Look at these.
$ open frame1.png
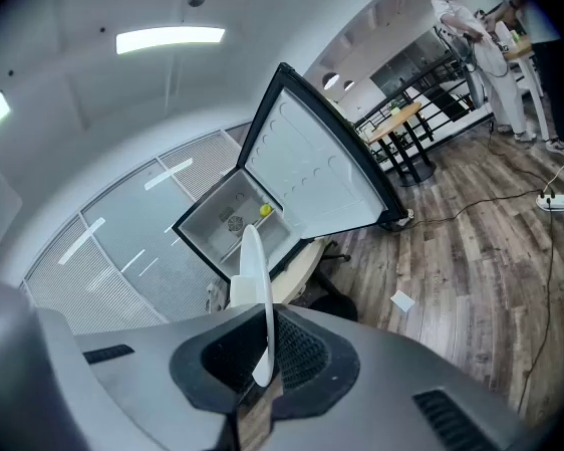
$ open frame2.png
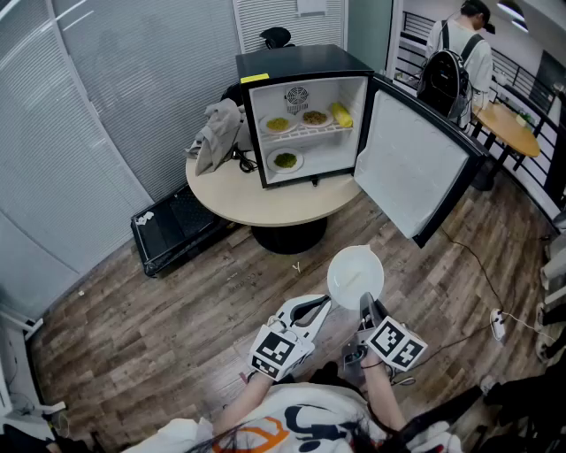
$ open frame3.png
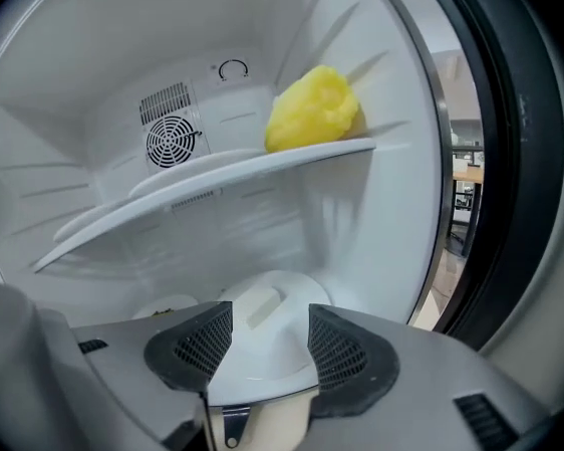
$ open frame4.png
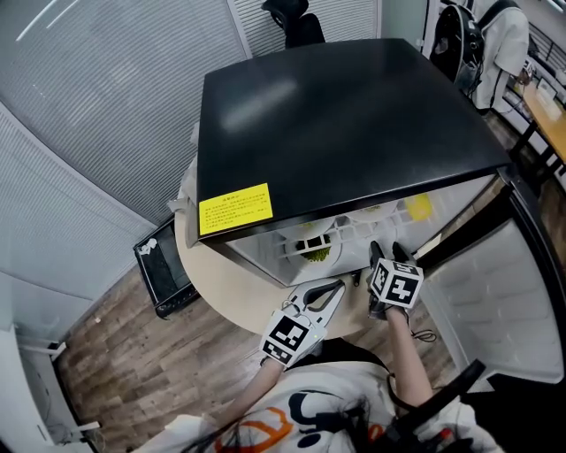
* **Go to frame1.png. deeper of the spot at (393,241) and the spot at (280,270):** The spot at (393,241)
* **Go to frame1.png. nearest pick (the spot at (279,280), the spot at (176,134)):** The spot at (279,280)
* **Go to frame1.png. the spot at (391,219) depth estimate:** 0.4 m
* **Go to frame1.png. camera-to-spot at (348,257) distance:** 1.5 m
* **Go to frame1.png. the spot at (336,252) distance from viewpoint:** 1.7 m
